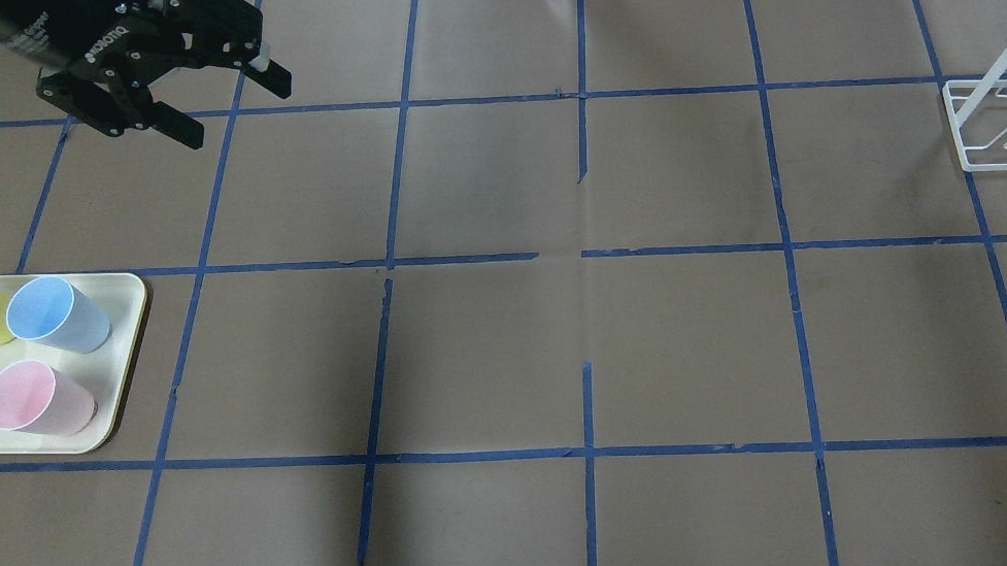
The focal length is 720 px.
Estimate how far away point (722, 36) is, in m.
1.004
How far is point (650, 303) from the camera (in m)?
0.853
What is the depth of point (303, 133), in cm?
98.6
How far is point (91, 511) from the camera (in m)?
0.786
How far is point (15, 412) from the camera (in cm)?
78.9
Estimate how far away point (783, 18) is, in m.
1.016
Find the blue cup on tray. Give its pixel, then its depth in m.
(53, 310), 0.849 m
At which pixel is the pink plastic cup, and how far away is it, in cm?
(26, 395), 80.5 cm
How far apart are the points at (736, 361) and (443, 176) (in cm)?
43.7
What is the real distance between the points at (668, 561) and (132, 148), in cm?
87.9
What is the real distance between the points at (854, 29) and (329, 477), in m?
0.890
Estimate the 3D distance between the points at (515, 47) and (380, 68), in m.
0.194
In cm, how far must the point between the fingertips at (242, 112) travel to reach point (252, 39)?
8.9
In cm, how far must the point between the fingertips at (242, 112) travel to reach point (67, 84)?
10.6
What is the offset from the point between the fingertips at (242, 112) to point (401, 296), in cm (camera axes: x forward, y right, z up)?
34.7, 3.5, -14.9
